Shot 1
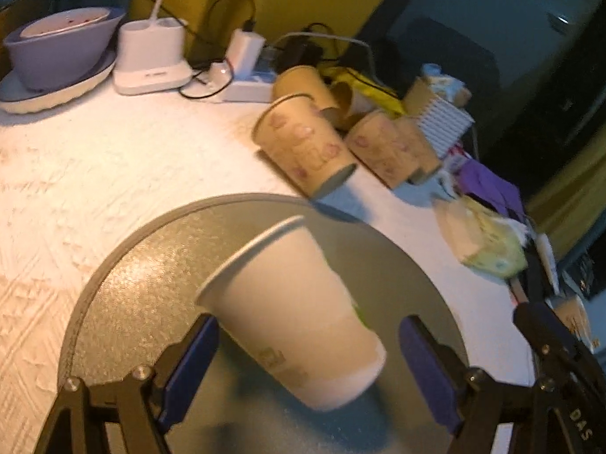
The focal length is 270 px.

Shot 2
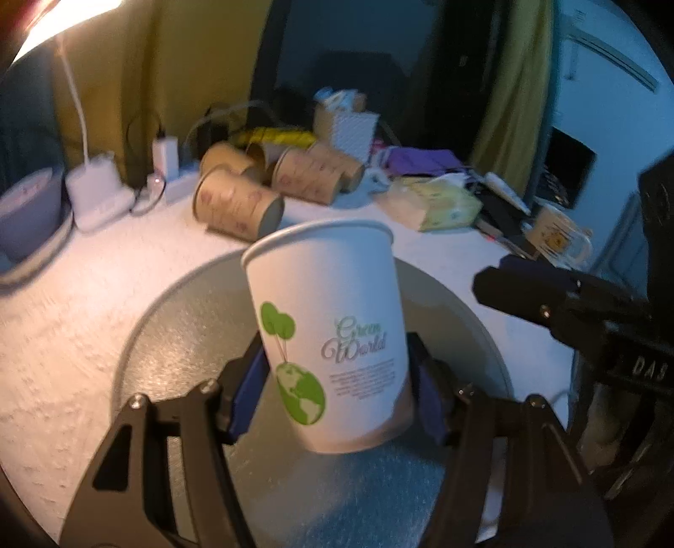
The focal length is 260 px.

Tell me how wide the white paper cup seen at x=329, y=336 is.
55 millimeters

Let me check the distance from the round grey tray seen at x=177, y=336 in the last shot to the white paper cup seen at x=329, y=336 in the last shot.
Around 143 millimeters.

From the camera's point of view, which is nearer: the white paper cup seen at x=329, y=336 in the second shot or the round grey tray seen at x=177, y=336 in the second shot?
Should be the white paper cup.

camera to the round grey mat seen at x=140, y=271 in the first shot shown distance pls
Maybe 143 millimeters.

